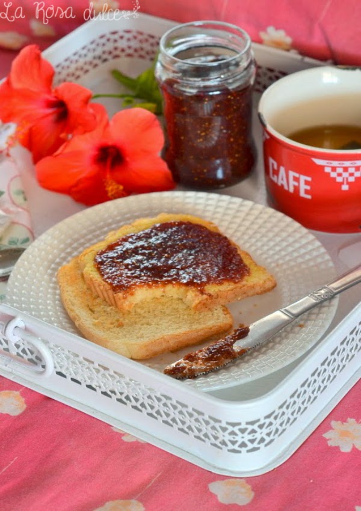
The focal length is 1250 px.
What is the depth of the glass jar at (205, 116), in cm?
79.7
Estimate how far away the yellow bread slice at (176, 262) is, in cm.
72.2
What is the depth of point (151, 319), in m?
0.71
